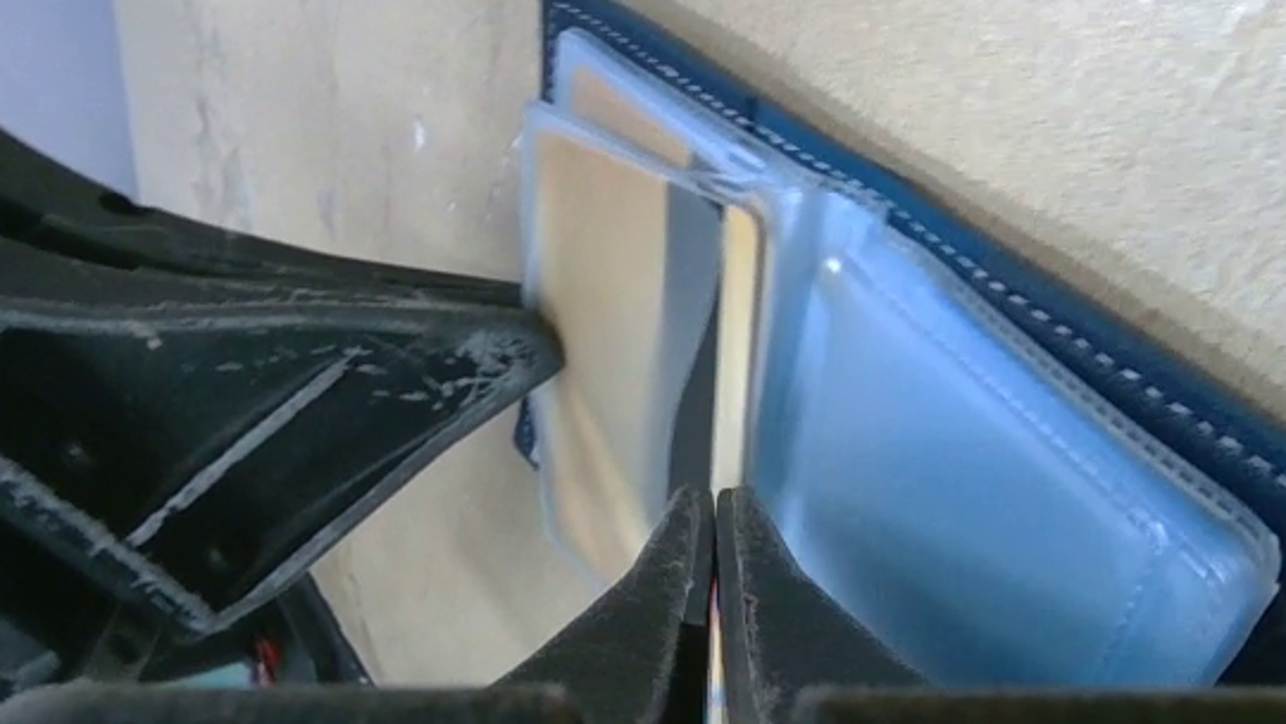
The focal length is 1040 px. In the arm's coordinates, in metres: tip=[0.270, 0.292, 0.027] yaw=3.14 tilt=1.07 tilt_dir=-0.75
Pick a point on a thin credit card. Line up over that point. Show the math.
Thin credit card: pixel (739, 325)
Where the gripper would land: (809, 481)
Error right in the image: about -0.001 m
Error up in the image: about 0.026 m
Image right, in the arm's axes = (cos(yaw), sin(yaw)) = (cos(3.14), sin(3.14)) = (-1.000, 0.002)
Image up, in the arm's axes = (-sin(yaw), cos(yaw)) = (-0.002, -1.000)
Move = error right * image right + error up * image up = -0.001 * (-1.000, 0.002) + 0.026 * (-0.002, -1.000) = (0.001, -0.026) m
New position = tip + move = (0.270, 0.292) + (0.001, -0.026) = (0.271, 0.266) m
Distance to move = sqrt(0.001^2 + (-0.026)^2) = 0.026 m
Lined up before moving (within 0.02 m)? 0.026 >= 0.02, so no
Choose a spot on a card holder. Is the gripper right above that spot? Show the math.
Card holder: pixel (1222, 456)
Where the gripper would land: (809, 481)
Error right in the image: about 0.065 m
Error up in the image: about 0.022 m
Image right, in the arm's axes = (cos(yaw), sin(yaw)) = (cos(3.14), sin(3.14)) = (-1.000, 0.002)
Image up, in the arm's axes = (-sin(yaw), cos(yaw)) = (-0.002, -1.000)
Move = error right * image right + error up * image up = 0.065 * (-1.000, 0.002) + 0.022 * (-0.002, -1.000) = (-0.065, -0.022) m
New position = tip + move = (0.270, 0.292) + (-0.065, -0.022) = (0.205, 0.270) m
Distance to move = sqrt((-0.065)^2 + (-0.022)^2) = 0.069 m
Lined up (within 0.02 m)? 0.069 >= 0.02, so no
